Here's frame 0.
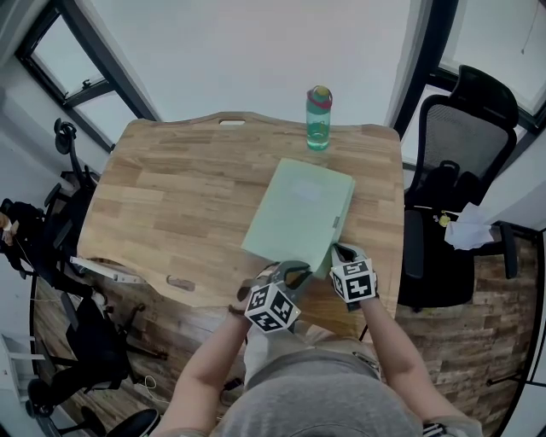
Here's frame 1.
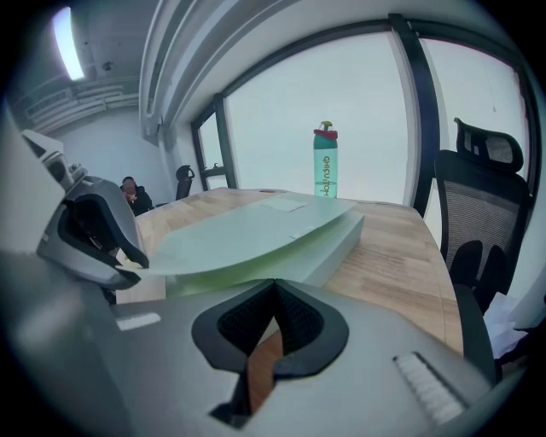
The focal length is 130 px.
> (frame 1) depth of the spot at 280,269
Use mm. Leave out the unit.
131
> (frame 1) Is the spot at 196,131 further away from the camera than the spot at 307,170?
yes
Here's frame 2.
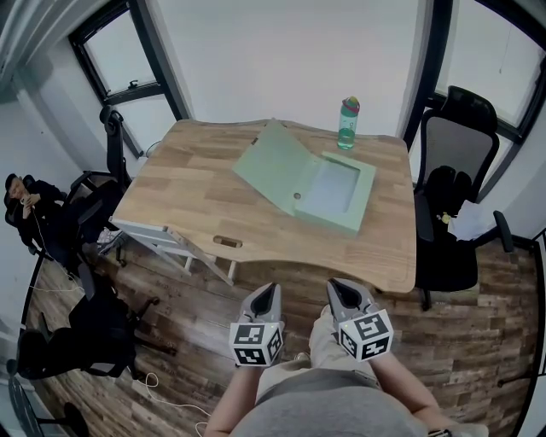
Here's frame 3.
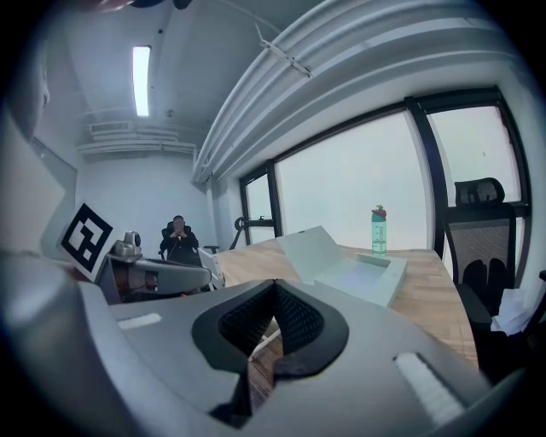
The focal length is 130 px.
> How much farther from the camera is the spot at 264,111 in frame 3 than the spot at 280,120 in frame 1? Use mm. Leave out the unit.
152
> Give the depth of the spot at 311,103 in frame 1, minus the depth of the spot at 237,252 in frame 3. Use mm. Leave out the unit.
-354
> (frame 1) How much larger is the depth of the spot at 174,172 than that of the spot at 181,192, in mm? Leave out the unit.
878
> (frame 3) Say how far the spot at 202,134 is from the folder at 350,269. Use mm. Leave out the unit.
3599
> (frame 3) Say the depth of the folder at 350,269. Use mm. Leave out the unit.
490
